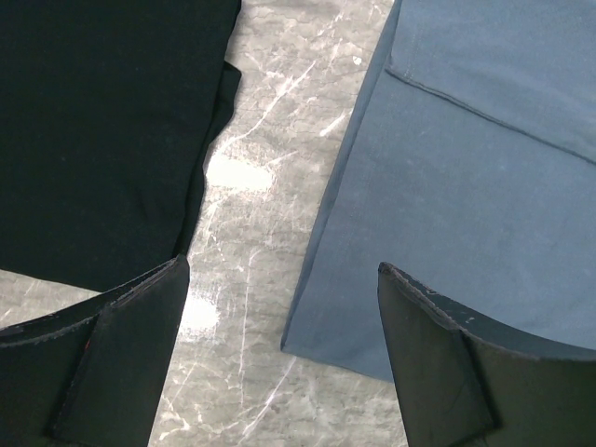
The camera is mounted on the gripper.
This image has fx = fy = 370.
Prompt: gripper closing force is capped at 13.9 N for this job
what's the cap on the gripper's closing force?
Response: 13.9 N

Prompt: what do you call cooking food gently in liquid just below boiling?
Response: simmering

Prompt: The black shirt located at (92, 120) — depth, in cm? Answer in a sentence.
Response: Looking through the camera, the black shirt located at (92, 120) is about 24.4 centimeters away.

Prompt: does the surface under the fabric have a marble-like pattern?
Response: yes, it does.

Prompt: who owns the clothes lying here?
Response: i can't tell who owns them from a photo.

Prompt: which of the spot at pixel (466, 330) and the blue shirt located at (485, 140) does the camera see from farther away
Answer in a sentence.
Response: When the spot at pixel (466, 330) and the blue shirt located at (485, 140) are compared by camera distance, the farther is the blue shirt located at (485, 140).

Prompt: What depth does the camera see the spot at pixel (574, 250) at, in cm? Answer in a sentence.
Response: The spot at pixel (574, 250) has a depth from the camera of 30.9 centimeters.

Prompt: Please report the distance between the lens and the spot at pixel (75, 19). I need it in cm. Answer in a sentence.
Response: Measured from the camera, the spot at pixel (75, 19) is 24.1 centimeters away.

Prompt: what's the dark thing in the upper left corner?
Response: it's a piece of black fabric, which looks like a folded garment.

